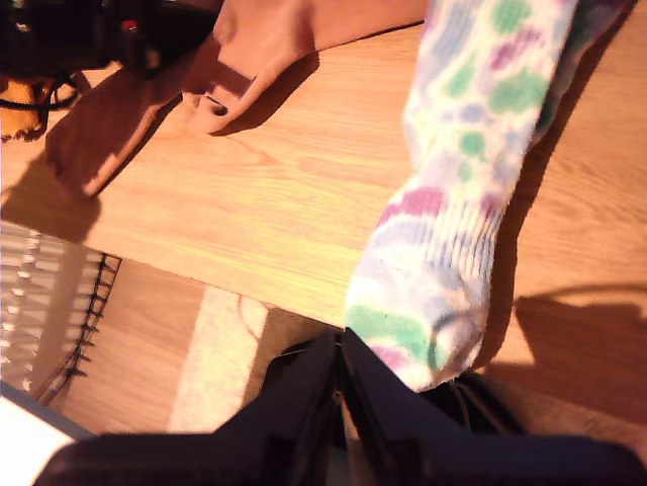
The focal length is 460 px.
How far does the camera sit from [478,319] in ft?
0.720

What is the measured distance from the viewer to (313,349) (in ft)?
0.371

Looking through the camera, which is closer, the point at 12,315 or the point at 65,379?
the point at 12,315

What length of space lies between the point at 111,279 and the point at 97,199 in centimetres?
111.1

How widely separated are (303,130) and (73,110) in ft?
0.752

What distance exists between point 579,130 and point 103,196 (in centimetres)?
35.2

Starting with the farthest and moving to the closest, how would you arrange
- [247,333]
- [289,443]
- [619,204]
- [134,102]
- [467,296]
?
1. [247,333]
2. [134,102]
3. [619,204]
4. [467,296]
5. [289,443]

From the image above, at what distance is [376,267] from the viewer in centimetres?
23.0

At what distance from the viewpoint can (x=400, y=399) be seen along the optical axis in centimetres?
8.9

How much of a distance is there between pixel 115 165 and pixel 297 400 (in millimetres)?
345

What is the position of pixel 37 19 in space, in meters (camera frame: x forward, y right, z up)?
(0.266, -0.171, 0.132)

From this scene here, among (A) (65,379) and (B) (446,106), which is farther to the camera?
(A) (65,379)

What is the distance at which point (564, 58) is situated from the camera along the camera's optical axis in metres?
0.237

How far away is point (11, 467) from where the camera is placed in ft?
1.227

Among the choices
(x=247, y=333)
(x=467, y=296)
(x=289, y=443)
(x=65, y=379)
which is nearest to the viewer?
(x=289, y=443)

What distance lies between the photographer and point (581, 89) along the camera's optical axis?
25.4 cm

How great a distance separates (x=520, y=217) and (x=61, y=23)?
0.961 ft

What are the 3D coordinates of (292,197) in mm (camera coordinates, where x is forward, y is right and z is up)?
(316, -26, 33)

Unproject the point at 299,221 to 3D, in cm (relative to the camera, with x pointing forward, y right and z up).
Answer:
(31.2, -2.1, 1.7)

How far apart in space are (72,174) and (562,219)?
37.2cm

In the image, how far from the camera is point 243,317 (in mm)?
1189

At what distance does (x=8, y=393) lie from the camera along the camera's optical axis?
397mm

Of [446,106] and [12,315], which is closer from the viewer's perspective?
[446,106]
